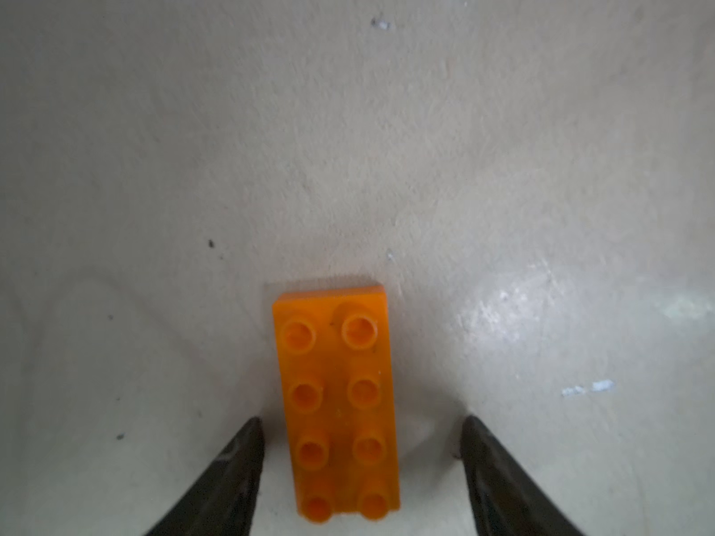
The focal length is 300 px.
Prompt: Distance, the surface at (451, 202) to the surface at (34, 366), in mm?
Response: ~139 mm

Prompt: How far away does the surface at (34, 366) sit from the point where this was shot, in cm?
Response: ~9.8 cm

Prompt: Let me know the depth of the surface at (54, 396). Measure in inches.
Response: ~3.9 in

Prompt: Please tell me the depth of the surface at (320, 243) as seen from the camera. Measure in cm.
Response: ~8.8 cm

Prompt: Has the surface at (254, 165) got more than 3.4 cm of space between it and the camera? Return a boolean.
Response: true

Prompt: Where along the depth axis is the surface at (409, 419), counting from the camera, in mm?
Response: ~97 mm

